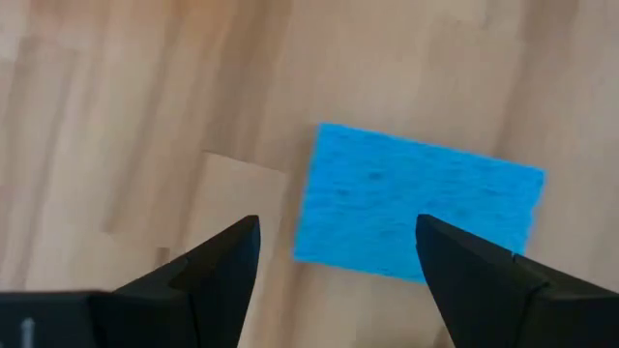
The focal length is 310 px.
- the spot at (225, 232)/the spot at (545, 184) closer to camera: the spot at (225, 232)
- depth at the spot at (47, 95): 0.147m
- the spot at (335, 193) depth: 0.140m
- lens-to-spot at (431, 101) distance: 0.153m
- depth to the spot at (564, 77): 0.154m
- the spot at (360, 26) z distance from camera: 0.149m
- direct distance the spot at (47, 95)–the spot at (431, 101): 0.184m
